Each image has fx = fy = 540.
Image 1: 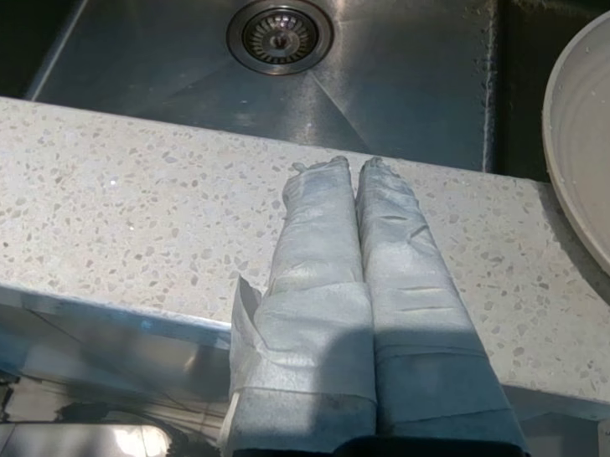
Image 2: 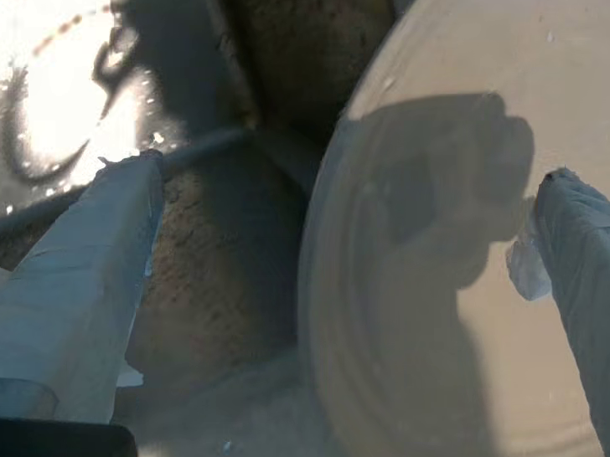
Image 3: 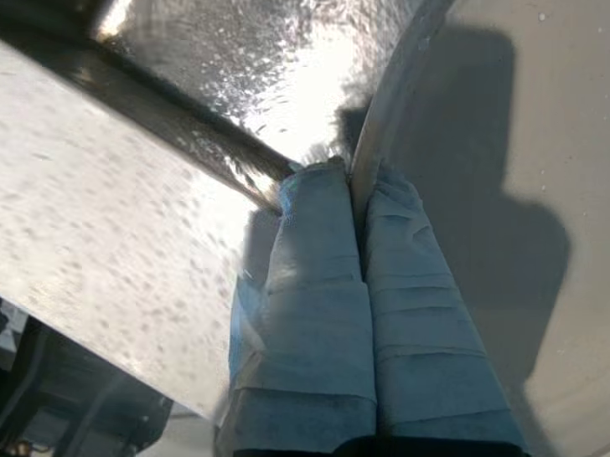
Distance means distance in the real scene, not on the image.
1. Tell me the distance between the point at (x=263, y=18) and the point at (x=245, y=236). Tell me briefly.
It comes to 27.3 centimeters.
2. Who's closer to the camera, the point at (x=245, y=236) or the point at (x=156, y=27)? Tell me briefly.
The point at (x=245, y=236) is the nearer one.
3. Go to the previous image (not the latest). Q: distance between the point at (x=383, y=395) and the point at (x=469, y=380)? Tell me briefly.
About 3.5 centimeters.
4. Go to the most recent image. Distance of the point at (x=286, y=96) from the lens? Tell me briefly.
45.4 centimeters from the camera.
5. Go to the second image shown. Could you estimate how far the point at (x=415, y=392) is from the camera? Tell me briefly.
I'd estimate 16.8 centimeters.
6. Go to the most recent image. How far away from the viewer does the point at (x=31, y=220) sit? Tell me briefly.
That's 23.1 centimeters.
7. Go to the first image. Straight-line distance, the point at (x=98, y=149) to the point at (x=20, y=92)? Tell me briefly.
Just about 34.7 centimeters.
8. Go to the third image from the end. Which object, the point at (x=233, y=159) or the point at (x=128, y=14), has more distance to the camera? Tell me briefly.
The point at (x=128, y=14) lies farther out.
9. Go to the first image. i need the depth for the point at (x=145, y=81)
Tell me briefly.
About 56.8 centimeters.
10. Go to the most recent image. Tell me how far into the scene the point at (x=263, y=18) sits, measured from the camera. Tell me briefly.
44.3 centimeters, roughly.
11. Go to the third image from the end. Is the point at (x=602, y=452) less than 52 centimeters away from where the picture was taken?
yes
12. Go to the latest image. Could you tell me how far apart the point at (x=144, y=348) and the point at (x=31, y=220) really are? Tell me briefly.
About 7.4 centimeters, straight-line.
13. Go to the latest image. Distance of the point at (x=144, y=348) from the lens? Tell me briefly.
About 24.1 centimeters from the camera.
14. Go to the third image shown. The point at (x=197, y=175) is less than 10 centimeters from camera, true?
no
